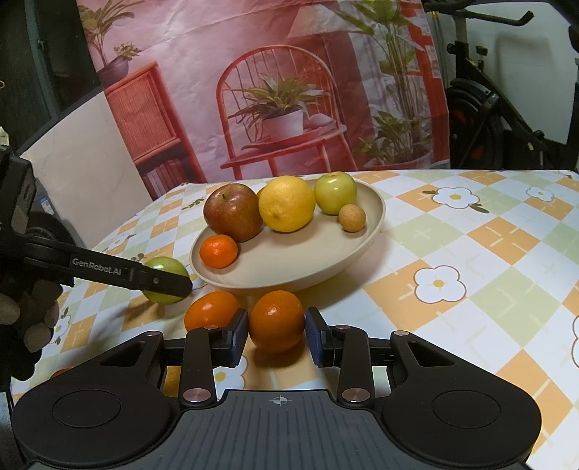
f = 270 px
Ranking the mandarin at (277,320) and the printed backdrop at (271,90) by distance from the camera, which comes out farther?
It's the printed backdrop.

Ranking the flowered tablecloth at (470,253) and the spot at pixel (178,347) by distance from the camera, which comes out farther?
It's the flowered tablecloth at (470,253).

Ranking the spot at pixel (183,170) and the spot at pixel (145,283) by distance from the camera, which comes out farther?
It's the spot at pixel (183,170).

